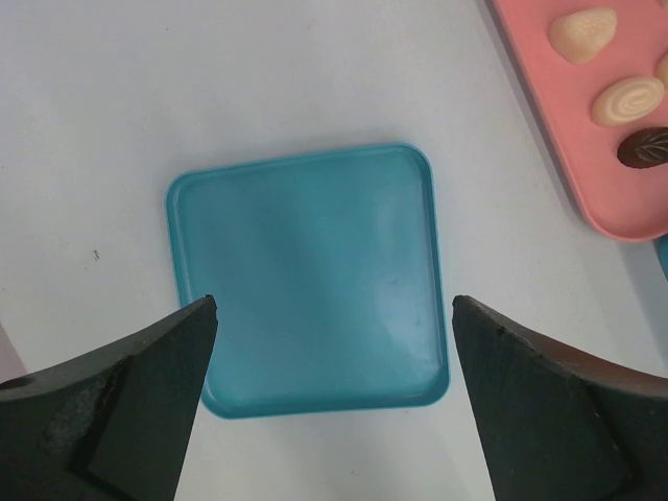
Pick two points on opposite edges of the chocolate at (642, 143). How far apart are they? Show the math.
Real size ~ 2.3 cm
Opposite edges: (642, 129), (642, 168)
Size in the image = 168 - 129 = 39 px
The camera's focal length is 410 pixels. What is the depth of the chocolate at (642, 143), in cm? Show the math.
Depth = focal length * real size / size in the image = 410 * 2.3 / 39 = 24.2 cm
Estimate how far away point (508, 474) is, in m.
0.102
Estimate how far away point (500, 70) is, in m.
0.260
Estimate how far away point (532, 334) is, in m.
0.104
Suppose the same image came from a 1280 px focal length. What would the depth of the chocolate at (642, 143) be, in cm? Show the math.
Depth = focal length * real size / size in the image = 1280 * 2.3 / 39 = 75.5 cm
